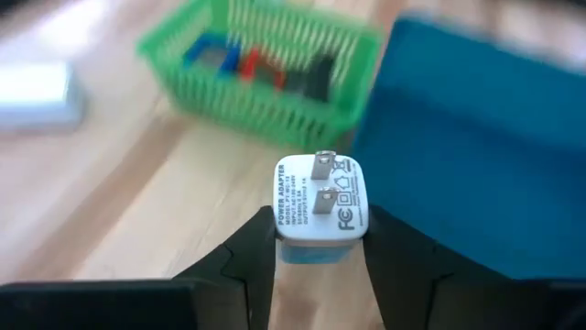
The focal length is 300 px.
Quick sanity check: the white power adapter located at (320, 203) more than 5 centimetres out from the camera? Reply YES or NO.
YES.
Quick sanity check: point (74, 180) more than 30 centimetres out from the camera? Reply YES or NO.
NO.
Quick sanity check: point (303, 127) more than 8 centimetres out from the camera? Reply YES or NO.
YES.
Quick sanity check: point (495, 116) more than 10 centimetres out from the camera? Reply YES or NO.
YES.
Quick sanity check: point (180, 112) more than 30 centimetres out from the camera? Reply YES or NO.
NO.
